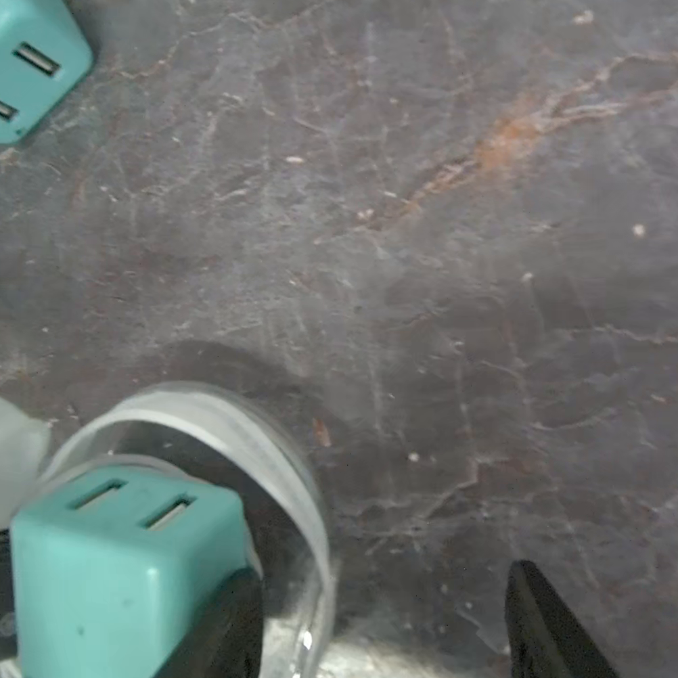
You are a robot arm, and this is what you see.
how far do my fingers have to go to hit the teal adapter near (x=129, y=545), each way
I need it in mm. 46 millimetres left / 20 millimetres up / 4 millimetres back
